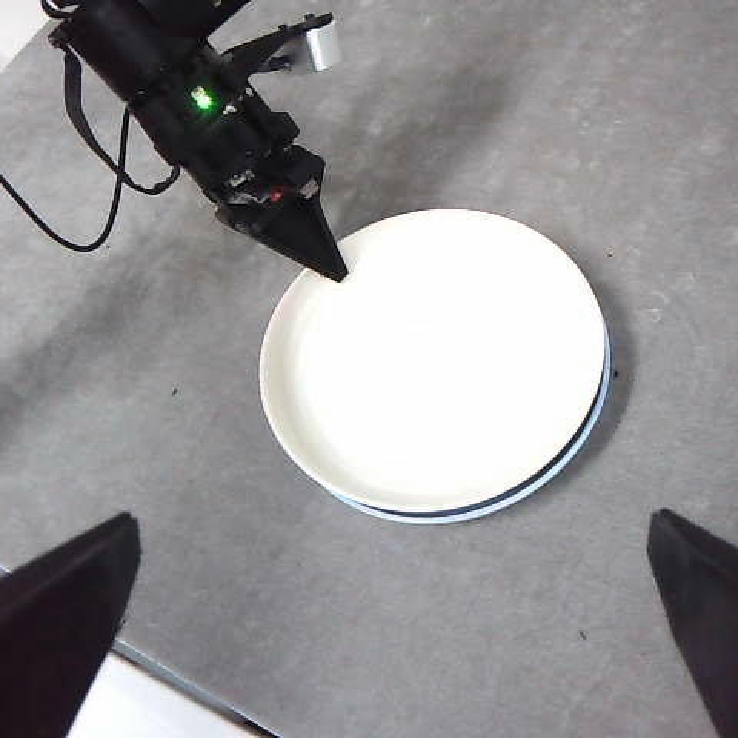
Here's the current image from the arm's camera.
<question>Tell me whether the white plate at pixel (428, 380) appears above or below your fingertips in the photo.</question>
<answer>Above</answer>
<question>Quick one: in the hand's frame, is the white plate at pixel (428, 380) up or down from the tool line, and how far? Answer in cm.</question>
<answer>Down by 9.3 centimeters</answer>
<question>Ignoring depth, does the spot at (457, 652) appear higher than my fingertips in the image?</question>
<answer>No</answer>
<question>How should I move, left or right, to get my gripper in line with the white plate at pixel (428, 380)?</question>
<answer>Right</answer>
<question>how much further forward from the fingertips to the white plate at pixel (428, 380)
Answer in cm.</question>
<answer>29.7 centimeters</answer>
